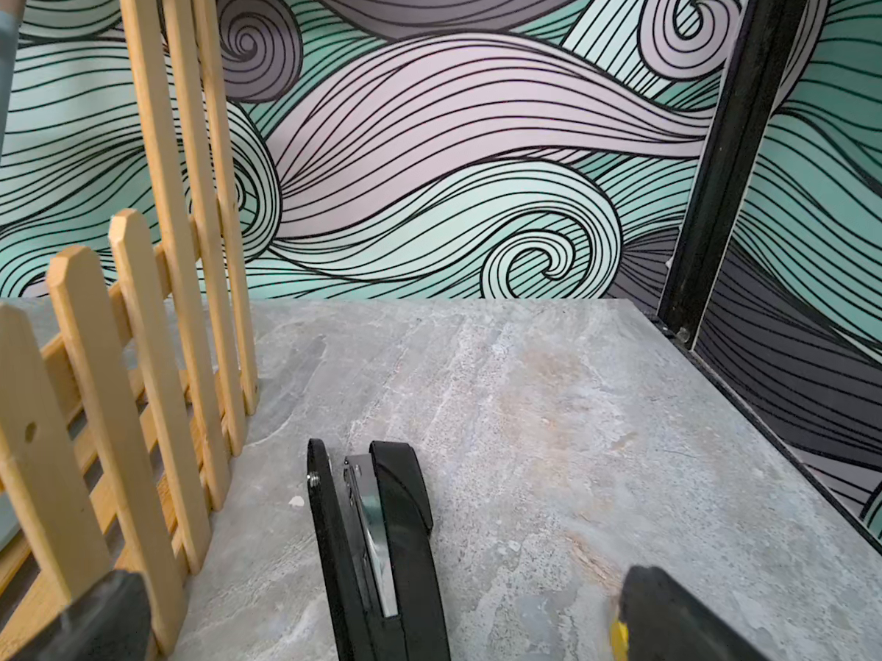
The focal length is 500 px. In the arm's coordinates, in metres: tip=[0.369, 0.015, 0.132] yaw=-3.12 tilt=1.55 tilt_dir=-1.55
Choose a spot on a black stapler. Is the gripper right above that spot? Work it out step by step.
Black stapler: pixel (377, 563)
Where the gripper would land: below the image
Offset right in the image: about 0.000 m
Offset up in the image: about 0.088 m
Image right, in the arm's axes = (cos(yaw), sin(yaw)) = (cos(-3.12), sin(-3.12)) = (-1.000, -0.022)
Image up, in the arm's axes = (-sin(yaw), cos(yaw)) = (0.022, -1.000)
Move = offset right * image right + offset up * image up = 0.000 * (-1.000, -0.022) + 0.088 * (0.022, -1.000) = (0.002, -0.088) m
New position = tip + move = (0.369, 0.015) + (0.002, -0.088) = (0.371, -0.073) m
Distance to move = sqrt(0.002^2 + (-0.088)^2) = 0.088 m
Lined up (within 0.02 m)? 0.088 >= 0.02, so no
